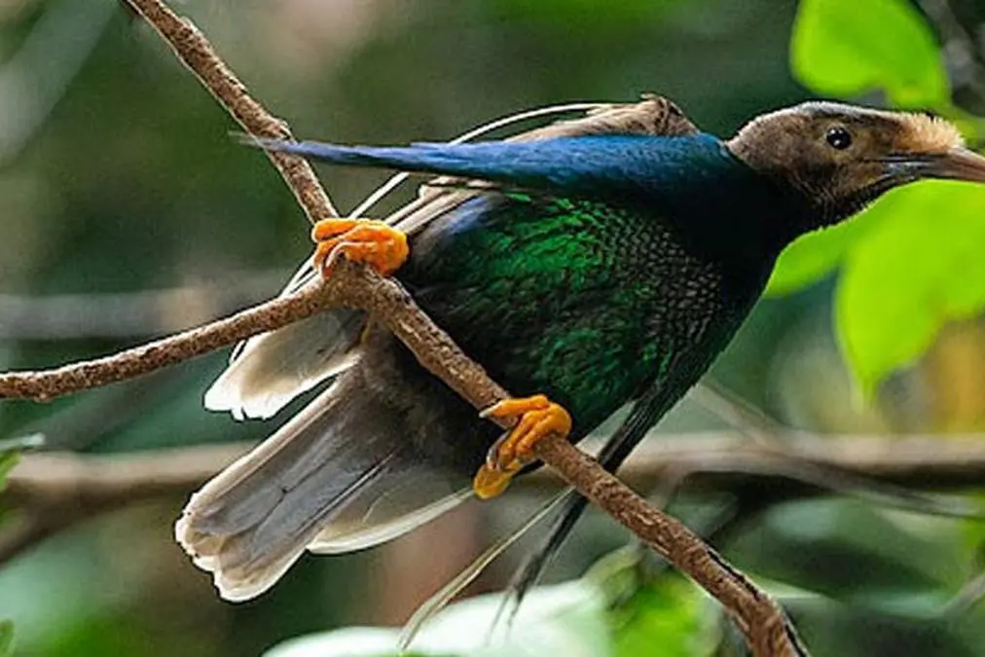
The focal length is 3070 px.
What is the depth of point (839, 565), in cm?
105.2
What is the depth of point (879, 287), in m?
0.932
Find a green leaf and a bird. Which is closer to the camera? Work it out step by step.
Green leaf: at (954, 255), depth ≈ 92.5 cm
Bird: at (531, 307), depth ≈ 80.3 cm
Depths: 80.3 < 92.5
Answer: bird
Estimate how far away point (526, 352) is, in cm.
80.4
